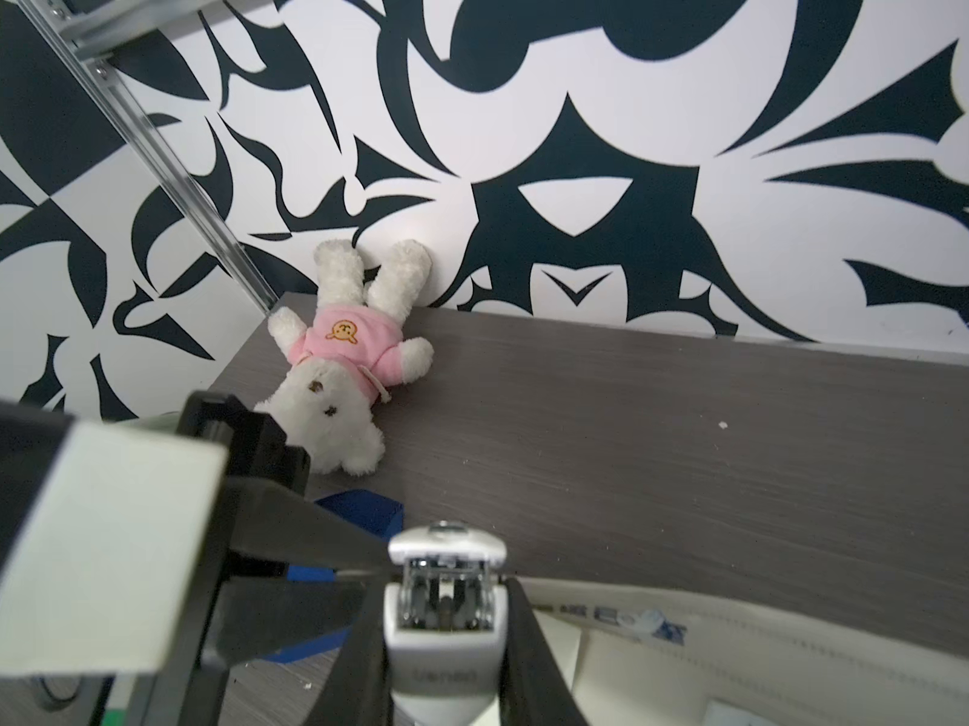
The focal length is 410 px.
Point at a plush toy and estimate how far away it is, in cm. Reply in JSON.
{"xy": [351, 356], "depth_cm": 49.2}
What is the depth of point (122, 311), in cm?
61.2
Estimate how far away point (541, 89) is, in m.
0.372
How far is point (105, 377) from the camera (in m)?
0.603
